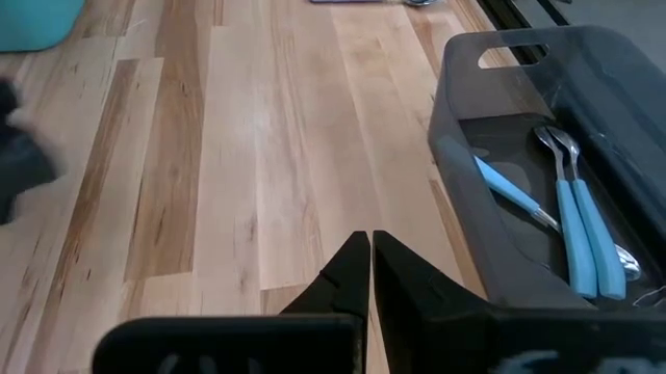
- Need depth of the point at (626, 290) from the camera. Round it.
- Its depth is about 0.22 m.
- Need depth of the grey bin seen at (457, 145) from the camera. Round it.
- Its depth is about 0.23 m.
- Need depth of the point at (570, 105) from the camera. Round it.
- Its depth is about 0.29 m.
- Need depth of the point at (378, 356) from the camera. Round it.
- Its depth is about 0.20 m.
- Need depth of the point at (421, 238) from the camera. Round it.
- Its depth is about 0.24 m.
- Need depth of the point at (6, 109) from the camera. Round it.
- Its depth is about 0.20 m.
